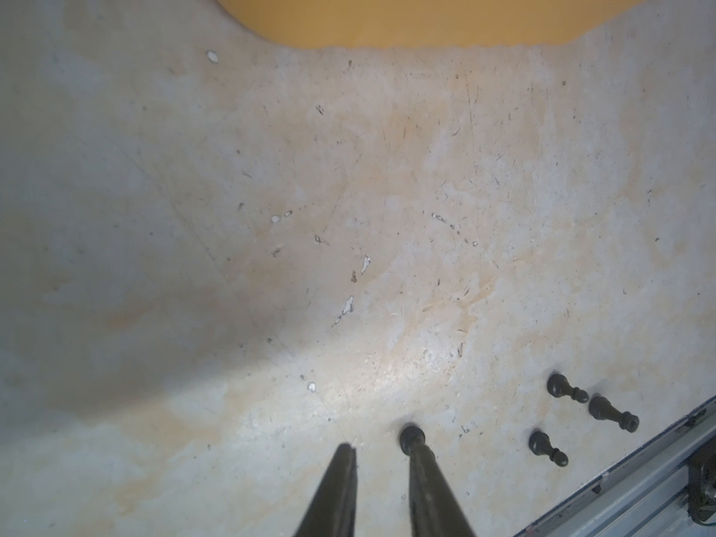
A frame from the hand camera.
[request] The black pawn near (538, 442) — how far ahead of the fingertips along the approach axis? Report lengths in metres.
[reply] 0.076 m from the fingertips.
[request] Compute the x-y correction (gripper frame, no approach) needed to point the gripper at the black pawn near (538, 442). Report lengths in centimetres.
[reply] The gripper should go 11.6 cm to the right and 10.1 cm down.
